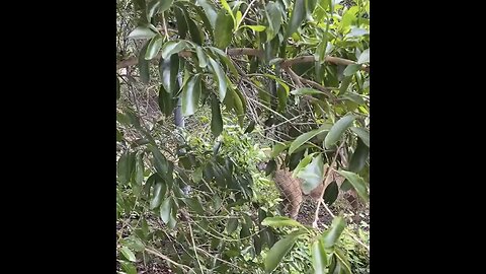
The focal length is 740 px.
1. Where along the depth axis is the green leaf at column 307, row 137, counting from the camera (m)?
Looks like 1.40 m.
2. How far is the thin twig at column 324, row 189 from where the picture was taken (m)?
Maybe 1.48 m.
3. Am I right that the broad glossy leaf at column 280, row 222 is closer to the camera than the tree branch at column 256, row 54, or not?
yes
